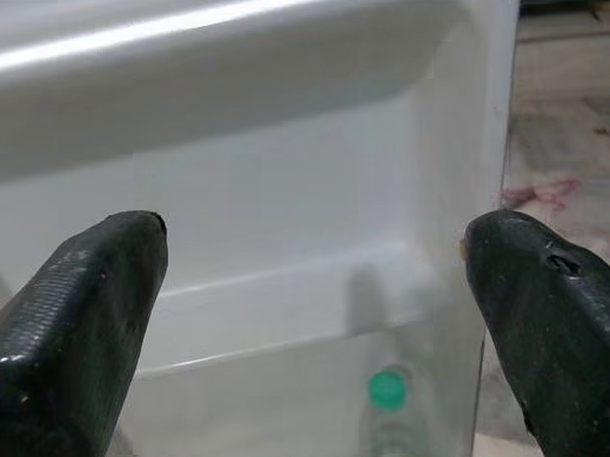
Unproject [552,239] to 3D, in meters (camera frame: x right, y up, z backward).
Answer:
(0.043, -0.002, -0.085)

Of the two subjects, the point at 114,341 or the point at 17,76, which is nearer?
the point at 114,341

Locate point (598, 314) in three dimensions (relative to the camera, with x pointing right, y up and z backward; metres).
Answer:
(0.040, -0.012, -0.068)

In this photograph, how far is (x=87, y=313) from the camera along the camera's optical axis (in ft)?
0.212

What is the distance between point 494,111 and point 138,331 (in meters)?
0.197

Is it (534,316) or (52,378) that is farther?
(534,316)

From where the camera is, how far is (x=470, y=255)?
104mm

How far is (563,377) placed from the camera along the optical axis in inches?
2.86

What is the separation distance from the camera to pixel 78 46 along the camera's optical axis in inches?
8.01

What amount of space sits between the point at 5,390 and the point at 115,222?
0.132 feet

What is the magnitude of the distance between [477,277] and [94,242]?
7.4 centimetres

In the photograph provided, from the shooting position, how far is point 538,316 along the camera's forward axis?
79 mm

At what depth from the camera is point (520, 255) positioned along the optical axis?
85 mm

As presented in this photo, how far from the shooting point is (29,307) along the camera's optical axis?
0.205ft

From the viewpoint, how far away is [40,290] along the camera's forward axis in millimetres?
65

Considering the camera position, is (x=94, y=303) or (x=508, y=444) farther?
(x=508, y=444)

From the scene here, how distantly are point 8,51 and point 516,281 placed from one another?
8.91 inches
